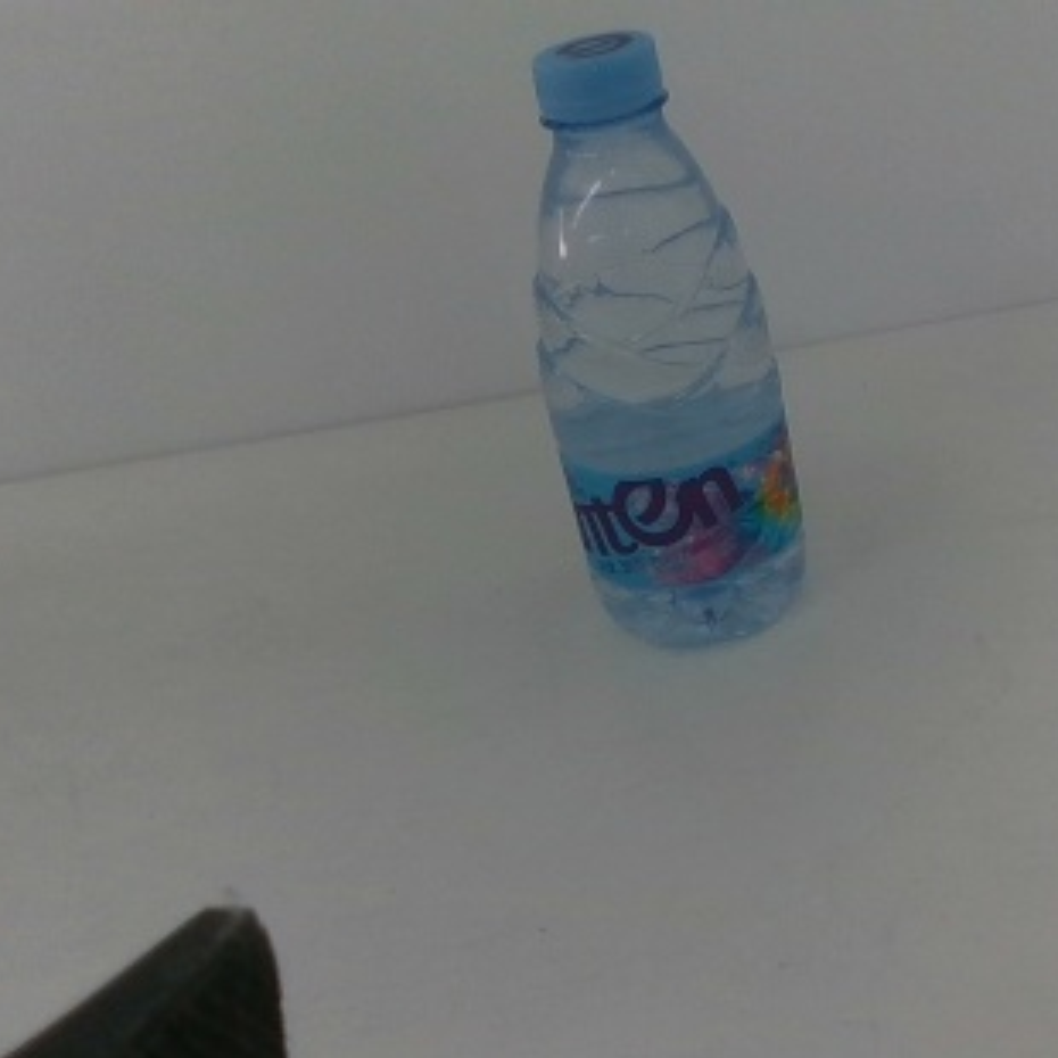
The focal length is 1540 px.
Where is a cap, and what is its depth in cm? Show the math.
Pixel: (595, 73)
Edge pixels: (537, 91), (657, 67)
Size in the image = √((657 − 537)² + (91 − 67)²) = 122 px
Actual size ≈ 3.0 cm
Distance = focal length × actual size / size in the image = 1540 × 3.0 / 122 = 37.9 cm
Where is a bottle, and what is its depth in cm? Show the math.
Pixel: (656, 356)
Edge pixels: (541, 365), (763, 313)
Size in the image = √((763 − 541)² + (365 − 313)²) = 228 px
Actual size ≈ 6.3 cm
Distance = focal length × actual size / size in the image = 1540 × 6.3 / 228 = 42.6 cm
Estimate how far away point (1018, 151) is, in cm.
60.8
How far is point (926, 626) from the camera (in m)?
0.452
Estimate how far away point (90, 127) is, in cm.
59.4
